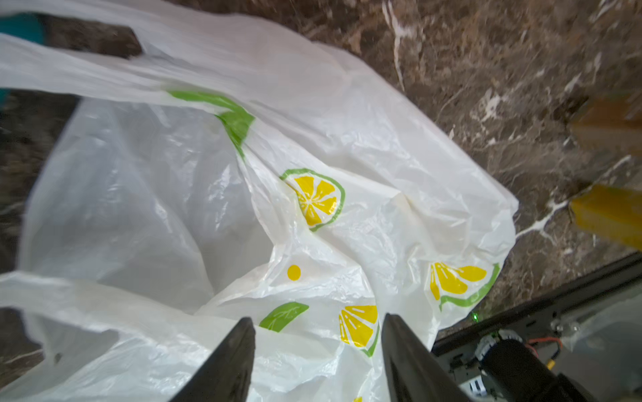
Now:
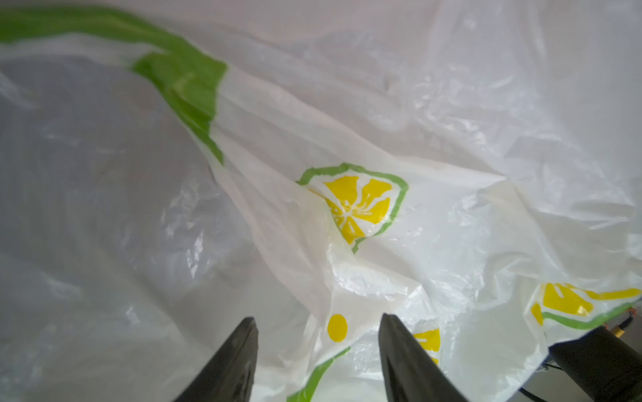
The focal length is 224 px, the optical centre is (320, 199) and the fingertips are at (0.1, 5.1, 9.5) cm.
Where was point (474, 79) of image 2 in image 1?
[371, 134]
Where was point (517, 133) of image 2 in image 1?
[399, 163]
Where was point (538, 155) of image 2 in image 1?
[412, 178]
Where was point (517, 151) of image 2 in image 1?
[401, 175]
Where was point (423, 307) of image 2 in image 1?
[364, 287]
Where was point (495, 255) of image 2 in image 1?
[407, 247]
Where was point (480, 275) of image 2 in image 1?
[400, 263]
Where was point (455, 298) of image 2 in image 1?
[388, 286]
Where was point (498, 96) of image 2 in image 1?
[384, 142]
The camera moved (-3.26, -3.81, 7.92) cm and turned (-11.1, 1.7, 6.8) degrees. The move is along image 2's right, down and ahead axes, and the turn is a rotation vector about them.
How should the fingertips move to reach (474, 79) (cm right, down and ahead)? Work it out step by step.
Same point in image 1: (371, 134)
Lens distortion: small
With the camera's turn undone = (371, 134) rotated by (11.1, -1.7, -6.8) degrees = (357, 78)
Disparity in x = 357 - 474 = -117 px
Pixels from centre = 357 - 320 = 37 px
Depth = (focal length * move right - pixels from centre * move ahead) / disparity = (224 * (-3.26) - 37 * 7.92) / (-117) = (-730.24 - 293.04) / (-117) = -1023.28 / (-117) = 8.7 cm
Right of the camera: about 6.0 cm
Down from the camera: about -4.3 cm
Offset = (right, down, depth) - fingertips = (6.0, -4.3, 8.7) - (0.1, 5.1, 9.5) = (5.9, -9.4, -0.8) cm
Between the fingers? no
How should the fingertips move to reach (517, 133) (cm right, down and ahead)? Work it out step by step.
Same point in image 1: (399, 163)
Lens distortion: small
With the camera's turn undone = (399, 163) rotated by (11.1, -1.7, -6.8) degrees = (388, 108)
Disparity in x = 388 - 517 = -129 px
Pixels from centre = 388 - 320 = 68 px
Depth = (focal length * move right - pixels from centre * move ahead) / disparity = (224 * (-3.26) - 68 * 7.92) / (-129) = (-730.24 - 538.56) / (-129) = -1268.8 / (-129) = 9.8 cm
Right of the camera: about 8.7 cm
Down from the camera: about -2.7 cm
Offset = (right, down, depth) - fingertips = (8.7, -2.7, 9.8) - (0.1, 5.1, 9.5) = (8.6, -7.8, 0.3) cm
Between the fingers? no
